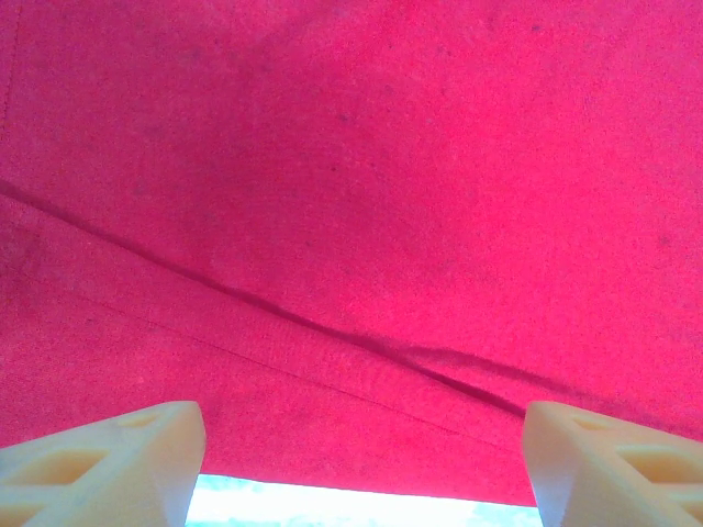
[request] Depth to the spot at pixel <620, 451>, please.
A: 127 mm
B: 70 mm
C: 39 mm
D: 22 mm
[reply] B
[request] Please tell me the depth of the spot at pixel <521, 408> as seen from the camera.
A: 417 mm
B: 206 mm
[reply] B
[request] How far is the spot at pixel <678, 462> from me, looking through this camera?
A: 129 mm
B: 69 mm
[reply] B
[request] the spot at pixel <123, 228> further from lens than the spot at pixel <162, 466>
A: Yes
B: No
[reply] A
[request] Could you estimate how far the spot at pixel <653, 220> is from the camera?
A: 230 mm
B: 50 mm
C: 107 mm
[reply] A
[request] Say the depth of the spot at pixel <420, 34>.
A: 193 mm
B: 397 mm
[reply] A
